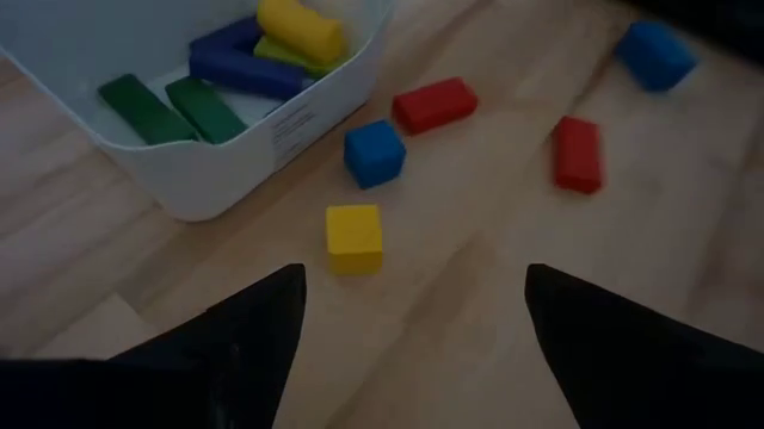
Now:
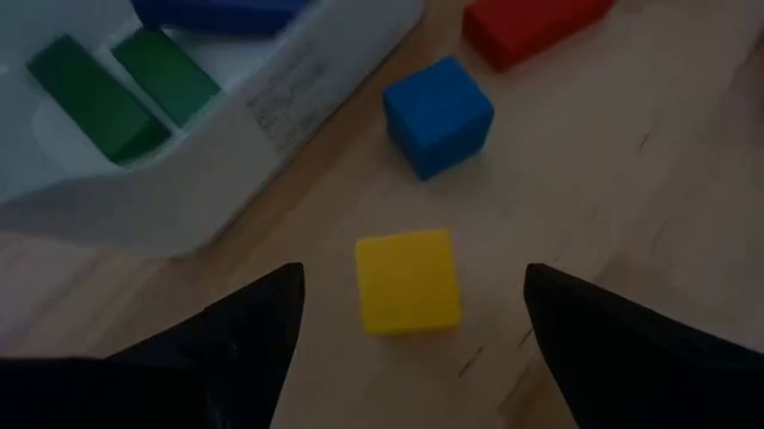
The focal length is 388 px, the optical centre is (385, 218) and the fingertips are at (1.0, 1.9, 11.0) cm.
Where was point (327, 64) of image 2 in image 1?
[315, 115]
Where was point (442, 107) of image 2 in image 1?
[378, 145]
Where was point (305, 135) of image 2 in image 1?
[291, 155]
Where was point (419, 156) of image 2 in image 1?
[363, 171]
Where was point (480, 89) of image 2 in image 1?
[400, 140]
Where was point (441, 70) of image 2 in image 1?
[379, 126]
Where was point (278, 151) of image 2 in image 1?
[276, 162]
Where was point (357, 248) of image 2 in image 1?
[327, 211]
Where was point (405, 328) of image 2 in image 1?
[353, 252]
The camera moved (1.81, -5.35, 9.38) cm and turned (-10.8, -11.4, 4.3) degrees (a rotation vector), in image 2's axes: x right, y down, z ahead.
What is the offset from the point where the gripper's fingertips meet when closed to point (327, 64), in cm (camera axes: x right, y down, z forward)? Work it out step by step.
Match in image 1: (315, 115)
Lens distortion: small
Corrected for the turn = (315, 115) rotated by (10.8, 11.4, -4.3) degrees = (380, 37)
Parallax in x = 380 − 327 = 53 px
Pixels from centre = 380 − 385 = -5 px
Depth = (focal length × move right − pixels from centre × move ahead) / parallax = (388 × 1.81 − (-5) × 9.38) / 53 = (702.28 − (-46.9)) / 53 = 749.18 / 53 = 14.1 cm
Right of the camera = (x − centre x) × depth / focal length = (327 − 385) × 14.1 / 388 = -2.1 cm
Down from the camera = (y − centre y) × depth / focal length = (64 − 218) × 14.1 / 388 = -5.6 cm
From the fingertips = (right, down, depth) − fingertips = (-2.1, -5.6, 14.1) − (1.0, 1.9, 11.0) = (-3.1, -7.5, 3.1) cm
Between the fingers? no
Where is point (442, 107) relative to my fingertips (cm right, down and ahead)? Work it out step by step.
Match in image 1: (378, 145)
Lens distortion: small
Corrected for the turn = (378, 145) rotated by (10.8, 11.4, -4.3) degrees = (449, 61)
Parallax in y = 61 − 107 = -46 px
Pixels from centre = 61 − 218 = -157 px
Depth = (focal length × move down − pixels from centre × move ahead) / parallax = (388 × (-5.35) − (-157) × 9.38) / (-46) = (-2075.8 − (-1472.66)) / (-46) = -603.14 / (-46) = 13.1 cm
Right of the camera = (x − centre x) × depth / focal length = (442 − 385) × 13.1 / 388 = 1.9 cm
Down from the camera = (y − centre y) × depth / focal length = (107 − 218) × 13.1 / 388 = -3.7 cm
From the fingertips = (right, down, depth) − fingertips = (1.9, -3.7, 13.1) − (1.0, 1.9, 11.0) = (0.9, -5.6, 2.1) cm
Between the fingers? no
